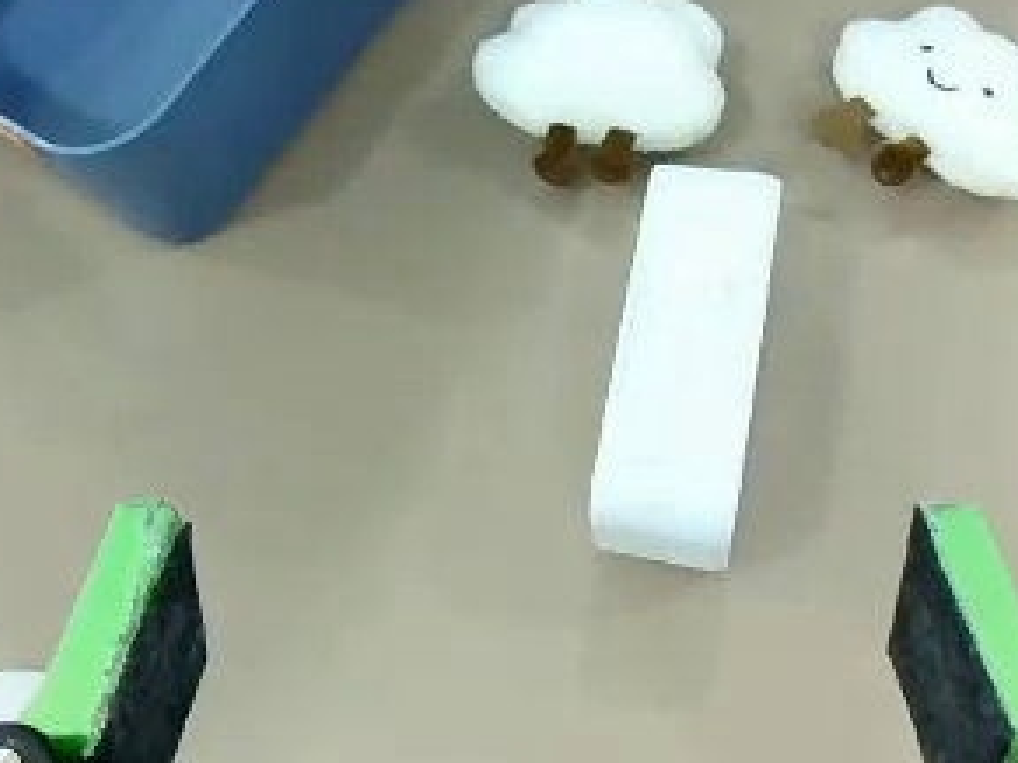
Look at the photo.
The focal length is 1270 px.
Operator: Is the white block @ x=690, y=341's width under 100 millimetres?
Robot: yes
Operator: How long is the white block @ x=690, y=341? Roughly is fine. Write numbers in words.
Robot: one hundred thirty-seven millimetres
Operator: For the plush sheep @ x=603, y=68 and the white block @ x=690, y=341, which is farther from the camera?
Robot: the plush sheep
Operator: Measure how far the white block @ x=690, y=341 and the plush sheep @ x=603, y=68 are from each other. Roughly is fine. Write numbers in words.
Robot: one hundred thirty-four millimetres
